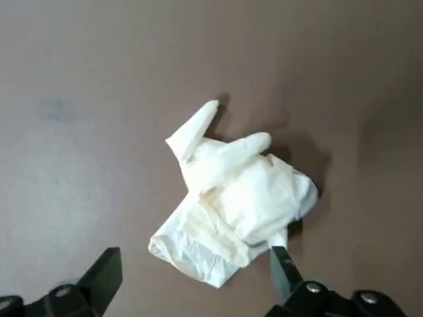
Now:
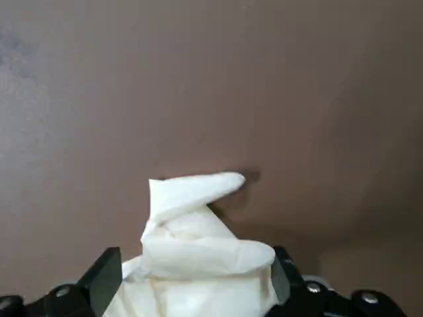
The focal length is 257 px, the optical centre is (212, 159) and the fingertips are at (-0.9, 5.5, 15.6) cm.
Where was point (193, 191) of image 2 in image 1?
[193, 126]
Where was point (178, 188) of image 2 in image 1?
[183, 130]
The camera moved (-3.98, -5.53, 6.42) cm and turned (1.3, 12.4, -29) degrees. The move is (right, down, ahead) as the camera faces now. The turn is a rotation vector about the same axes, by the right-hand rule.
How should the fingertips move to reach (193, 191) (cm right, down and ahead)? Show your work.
Same point in image 1: (193, 126)
Lens distortion: small
Without the rotation = (193, 126) rotated by (-1.3, -12.4, 29) degrees = (156, 111)
Shift in y = 111 − 191 = -80 px
Pixels from centre = 111 − 159 = -48 px
Depth = (focal length × move down − pixels from centre × move ahead) ÷ shift = (257 × (-5.53) − (-48) × 6.42) ÷ (-80) = (-1421.21 − (-308.16)) ÷ (-80) = -1113.05 ÷ (-80) = 13.9 cm
Right of the camera = (x − centre x) × depth ÷ focal length = (193 − 212) × 13.9 ÷ 257 = -1.0 cm
Down from the camera = (y − centre y) × depth ÷ focal length = (191 − 159) × 13.9 ÷ 257 = 1.7 cm
Offset = (right, down, depth) − fingertips = (-1.0, 1.7, 13.9) − (-0.9, 5.5, 15.6) = (-0.1, -3.8, -1.7) cm
Would the fingertips close on that exact spot? no
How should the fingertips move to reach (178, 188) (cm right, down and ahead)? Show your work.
Same point in image 1: (183, 130)
Lens distortion: small
Without the rotation = (183, 130) rotated by (-1.3, -12.4, 29) degrees = (144, 110)
Shift in y = 110 − 188 = -78 px
Pixels from centre = 110 − 159 = -49 px
Depth = (focal length × move down − pixels from centre × move ahead) ÷ shift = (257 × (-5.53) − (-49) × 6.42) ÷ (-78) = (-1421.21 − (-314.58)) ÷ (-78) = -1106.63 ÷ (-78) = 14.2 cm
Right of the camera = (x − centre x) × depth ÷ focal length = (178 − 212) × 14.2 ÷ 257 = -1.9 cm
Down from the camera = (y − centre y) × depth ÷ focal length = (188 − 159) × 14.2 ÷ 257 = 1.6 cm
Offset = (right, down, depth) − fingertips = (-1.9, 1.6, 14.2) − (-0.9, 5.5, 15.6) = (-1.0, -3.9, -1.4) cm
Would the fingertips close on that exact spot? no
